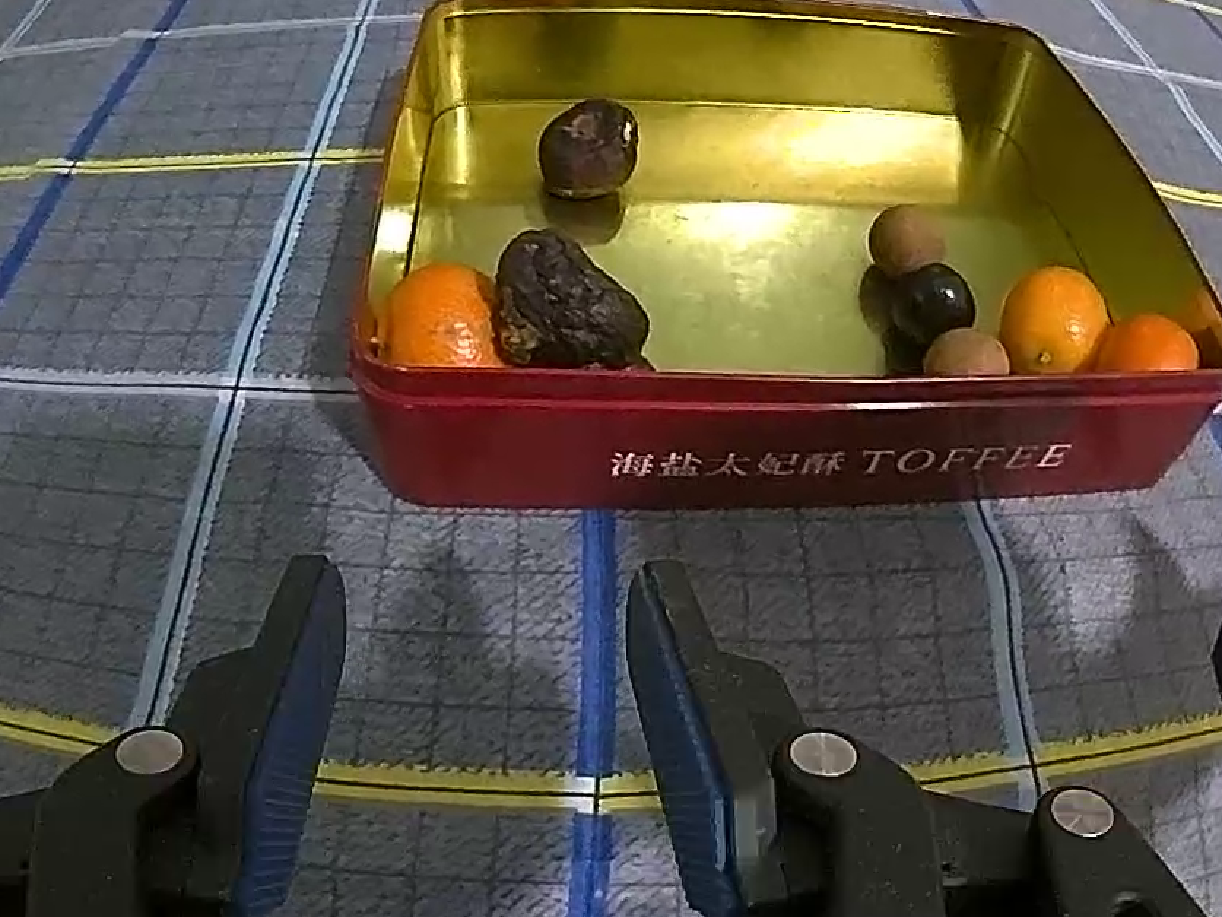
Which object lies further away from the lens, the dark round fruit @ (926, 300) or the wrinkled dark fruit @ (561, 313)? That's the dark round fruit.
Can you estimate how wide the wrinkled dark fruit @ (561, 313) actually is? I'd estimate 0.031m.
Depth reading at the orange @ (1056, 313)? Looks like 0.214m.
